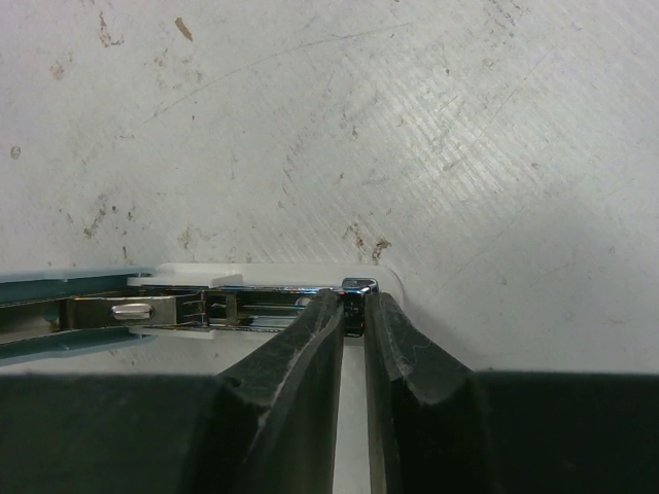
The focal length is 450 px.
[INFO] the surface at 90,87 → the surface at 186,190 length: 0.073 meters
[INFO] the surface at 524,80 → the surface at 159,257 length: 0.163 meters
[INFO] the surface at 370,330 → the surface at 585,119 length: 0.098 meters
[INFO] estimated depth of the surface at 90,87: 0.213 meters
